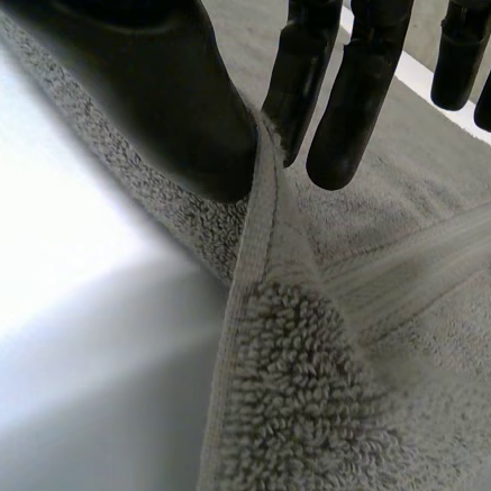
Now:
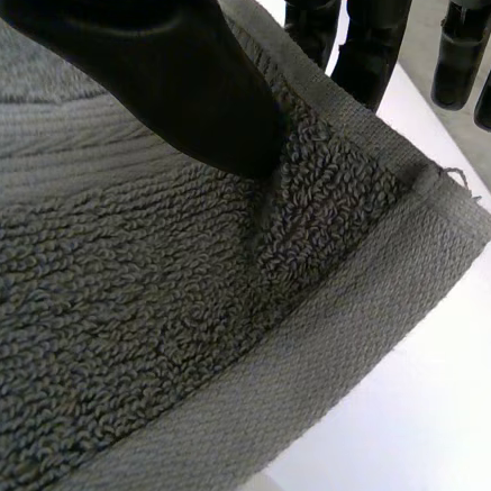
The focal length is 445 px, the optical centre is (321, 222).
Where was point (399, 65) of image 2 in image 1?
hidden
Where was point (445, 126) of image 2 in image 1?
out of view
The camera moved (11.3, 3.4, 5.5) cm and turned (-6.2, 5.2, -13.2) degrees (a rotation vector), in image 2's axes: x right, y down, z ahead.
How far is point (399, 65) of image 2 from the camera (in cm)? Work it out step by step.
Match in image 1: hidden, so can't triangulate
Estimated depth ≈ 57.5 cm
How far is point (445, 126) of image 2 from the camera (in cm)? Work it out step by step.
Match in image 1: out of view, so can't triangulate
Estimated depth ≈ 55.6 cm
